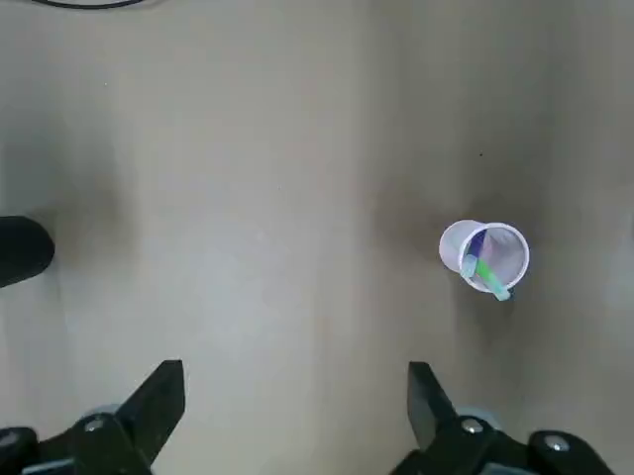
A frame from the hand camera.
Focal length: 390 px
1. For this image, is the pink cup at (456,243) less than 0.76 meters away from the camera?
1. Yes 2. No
1
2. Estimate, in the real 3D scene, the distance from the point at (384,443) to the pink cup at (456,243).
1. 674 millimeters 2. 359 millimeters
2
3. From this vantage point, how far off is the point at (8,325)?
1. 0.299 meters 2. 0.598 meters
2
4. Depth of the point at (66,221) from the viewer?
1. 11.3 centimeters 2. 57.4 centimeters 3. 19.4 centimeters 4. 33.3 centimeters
2
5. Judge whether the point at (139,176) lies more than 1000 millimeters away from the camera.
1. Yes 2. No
2
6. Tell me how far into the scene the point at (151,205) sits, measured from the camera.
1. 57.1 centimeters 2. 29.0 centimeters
1
